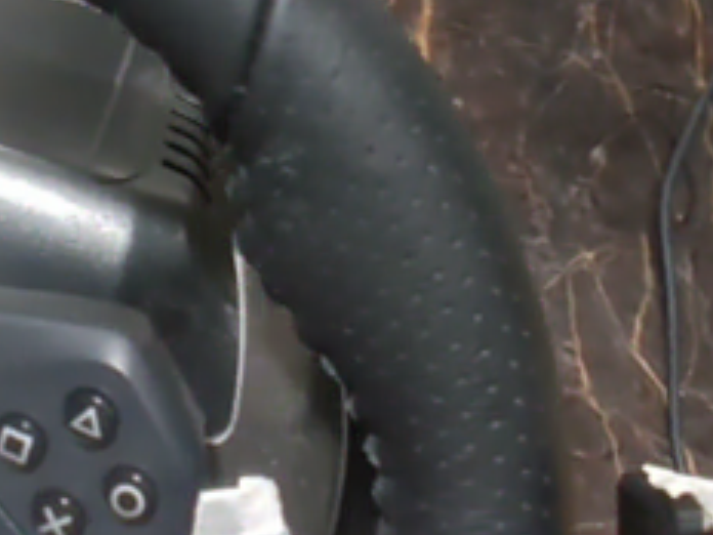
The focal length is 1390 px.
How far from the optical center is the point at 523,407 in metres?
0.205

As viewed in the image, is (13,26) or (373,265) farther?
(13,26)

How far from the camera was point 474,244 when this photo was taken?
19.7 cm

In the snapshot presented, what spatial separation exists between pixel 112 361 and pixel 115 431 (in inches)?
0.46

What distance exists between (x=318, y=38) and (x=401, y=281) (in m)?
0.036

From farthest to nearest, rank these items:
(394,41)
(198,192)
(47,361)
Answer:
(198,192)
(47,361)
(394,41)

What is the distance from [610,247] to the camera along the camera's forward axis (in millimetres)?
478

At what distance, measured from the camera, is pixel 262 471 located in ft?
0.867

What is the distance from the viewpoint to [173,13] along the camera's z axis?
184 mm

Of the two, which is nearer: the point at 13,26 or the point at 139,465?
the point at 139,465

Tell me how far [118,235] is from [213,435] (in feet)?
0.147

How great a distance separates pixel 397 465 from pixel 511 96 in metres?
0.303

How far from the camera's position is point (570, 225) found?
1.571ft

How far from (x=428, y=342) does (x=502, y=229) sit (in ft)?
0.064

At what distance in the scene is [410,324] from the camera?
0.651 ft

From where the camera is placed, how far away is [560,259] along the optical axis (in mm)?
473

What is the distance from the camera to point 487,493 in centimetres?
20.8

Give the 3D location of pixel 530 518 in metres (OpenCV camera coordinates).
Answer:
(0.025, 0.037, 0.210)

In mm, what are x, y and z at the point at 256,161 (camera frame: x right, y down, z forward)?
(-14, -15, 193)

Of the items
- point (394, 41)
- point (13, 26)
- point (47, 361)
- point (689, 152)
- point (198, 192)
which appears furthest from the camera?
point (689, 152)

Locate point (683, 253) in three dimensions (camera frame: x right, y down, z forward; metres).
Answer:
(0.109, -0.005, 0.483)

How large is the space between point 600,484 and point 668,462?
2.4cm
